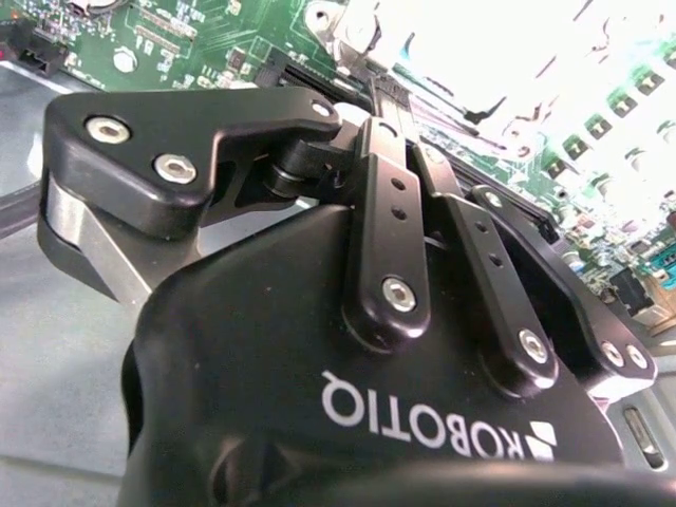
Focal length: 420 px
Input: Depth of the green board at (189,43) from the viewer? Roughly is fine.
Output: The depth is 0.14m.
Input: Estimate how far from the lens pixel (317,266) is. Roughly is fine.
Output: 0.07m.
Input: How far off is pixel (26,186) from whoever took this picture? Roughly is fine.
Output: I'd say 0.11m.
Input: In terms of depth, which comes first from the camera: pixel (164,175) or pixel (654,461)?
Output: Closer: pixel (164,175)
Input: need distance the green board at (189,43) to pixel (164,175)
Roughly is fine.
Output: It comes to 0.10m.
